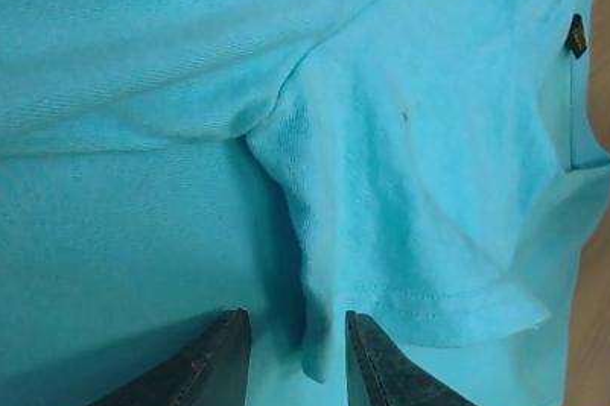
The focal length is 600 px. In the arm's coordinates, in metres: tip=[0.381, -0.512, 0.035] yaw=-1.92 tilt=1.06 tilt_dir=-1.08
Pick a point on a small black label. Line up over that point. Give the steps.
Small black label: at (578, 37)
Going straight down, the gripper lands at: (267, 317)
Error right in the picture ≈ 0.200 m
Error up in the picture ≈ 0.094 m
Picture right, in the arm's axes = (cos(yaw), sin(yaw)) = (cos(-1.92), sin(-1.92)) = (-0.342, -0.940)
Picture up, in the arm's axes = (-sin(yaw), cos(yaw)) = (0.940, -0.342)
Move = error right × picture right + error up × picture up = 0.200 × (-0.342, -0.940) + 0.094 × (0.940, -0.342) = (0.020, -0.220) m
Goal = tip + move = (0.381, -0.512) + (0.020, -0.220) = (0.401, -0.732) m
Length of the move = √(0.020² + (-0.220)²) = 0.221 m
Lined up before the move (within 0.02 m)? 0.221 ≥ 0.02, so no
